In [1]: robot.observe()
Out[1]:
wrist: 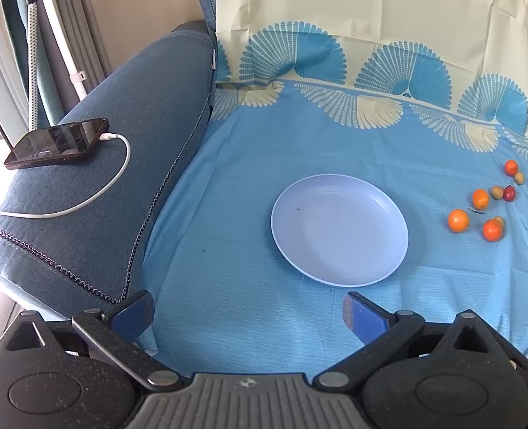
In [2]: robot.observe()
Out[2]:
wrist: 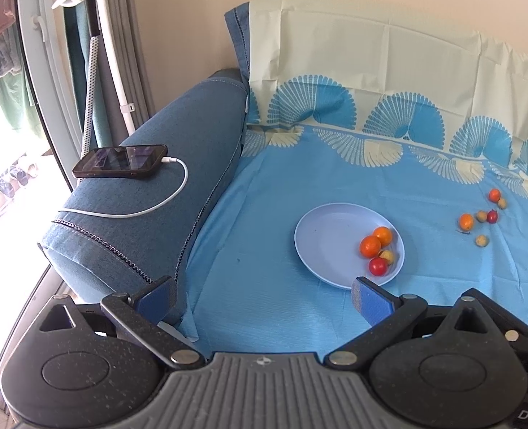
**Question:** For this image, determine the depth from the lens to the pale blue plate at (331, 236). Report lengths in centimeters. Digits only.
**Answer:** 47.7

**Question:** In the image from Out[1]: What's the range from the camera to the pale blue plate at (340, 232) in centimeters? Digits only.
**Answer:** 40.6

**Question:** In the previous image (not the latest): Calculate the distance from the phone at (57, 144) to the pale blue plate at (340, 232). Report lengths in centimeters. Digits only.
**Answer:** 40.2

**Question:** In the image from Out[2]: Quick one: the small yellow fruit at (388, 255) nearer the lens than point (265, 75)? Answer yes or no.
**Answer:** yes

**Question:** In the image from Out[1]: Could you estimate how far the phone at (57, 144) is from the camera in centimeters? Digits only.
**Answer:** 29.0

